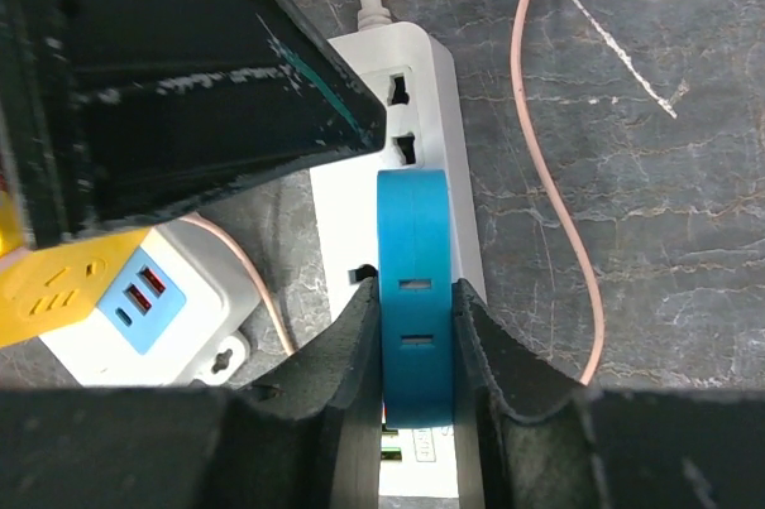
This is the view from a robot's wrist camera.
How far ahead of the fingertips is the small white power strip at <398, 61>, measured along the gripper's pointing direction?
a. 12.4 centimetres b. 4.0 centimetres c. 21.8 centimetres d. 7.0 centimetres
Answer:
d.
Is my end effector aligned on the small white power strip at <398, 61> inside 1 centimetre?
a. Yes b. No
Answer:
b.
